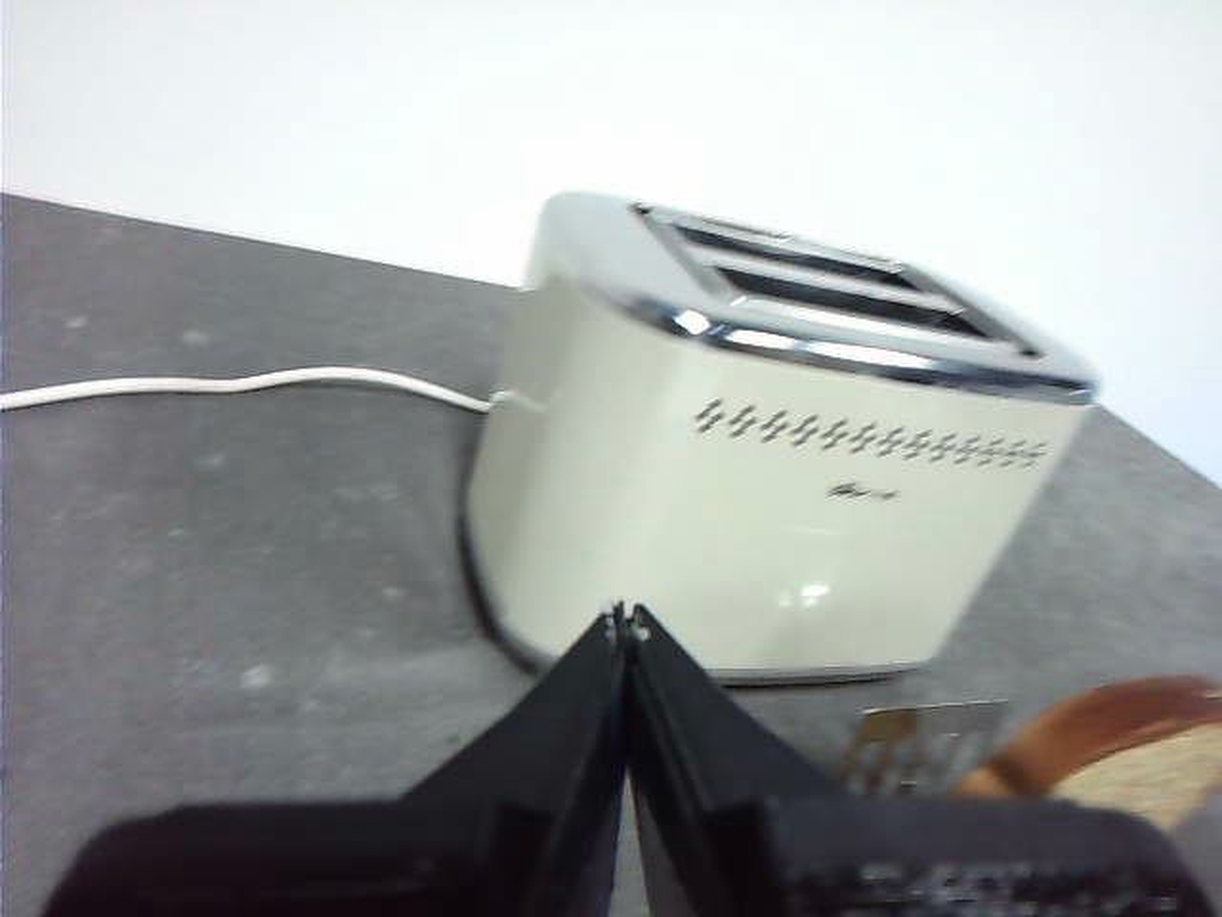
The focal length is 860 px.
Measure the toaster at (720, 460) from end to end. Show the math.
Actual size ≈ 24.3 cm
Edge pixels: (493, 405), (1010, 532)
Apparent size = √((1010 - 493)² + (532 - 405)²) = 532 px
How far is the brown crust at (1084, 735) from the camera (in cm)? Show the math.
Actual size ≈ 1.8 cm
Edge pixels: (1070, 698), (1095, 761)
Apparent size = √((1095 - 1070)² + (761 - 698)²) = 68 px
Depth = focal length × actual size / apparent size = 860 × 1.8 / 68 = 22.8 cm
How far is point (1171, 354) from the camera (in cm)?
105.5
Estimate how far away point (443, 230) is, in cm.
77.0
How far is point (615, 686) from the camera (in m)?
0.109
